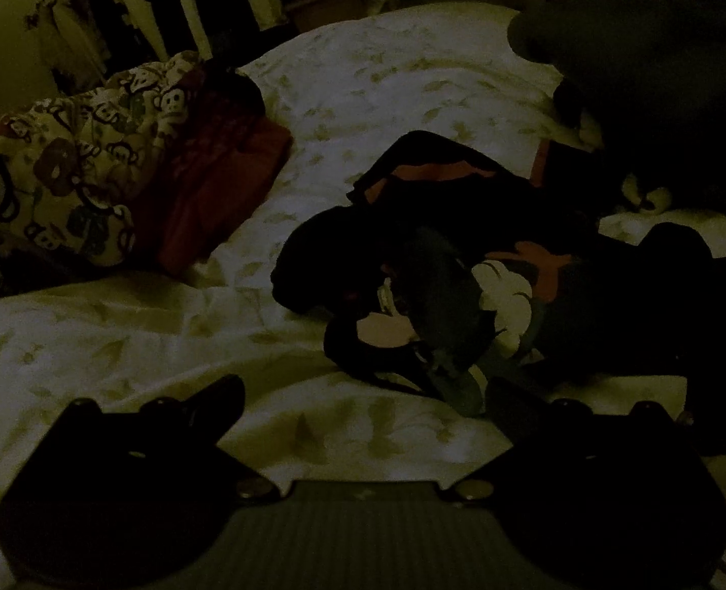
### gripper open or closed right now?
The gripper is open, with a wide gap between its two fingers.

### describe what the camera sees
A dim view over a dark two-fingered gripper of a bed with pale leaf-print bedding, a dark cartoon-character item in the middle, and a monkey-print fabric and a red item on the left.

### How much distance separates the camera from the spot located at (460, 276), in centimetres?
21.6

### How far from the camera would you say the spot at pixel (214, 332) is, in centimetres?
34.7

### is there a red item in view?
Yes, on the left.

